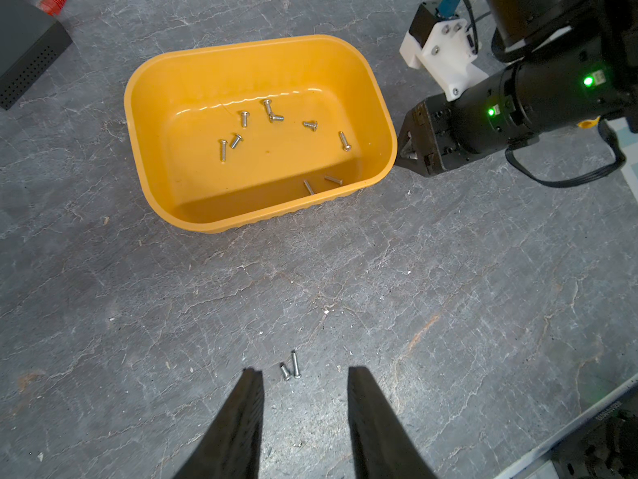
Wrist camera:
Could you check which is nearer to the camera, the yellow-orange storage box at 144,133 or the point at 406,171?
The yellow-orange storage box at 144,133
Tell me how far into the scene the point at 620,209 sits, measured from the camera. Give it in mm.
449 mm
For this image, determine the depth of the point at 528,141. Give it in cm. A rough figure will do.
23 cm
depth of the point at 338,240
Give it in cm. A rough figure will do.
32 cm
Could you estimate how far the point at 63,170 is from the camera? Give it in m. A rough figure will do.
0.26 m
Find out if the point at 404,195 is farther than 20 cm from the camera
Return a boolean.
True
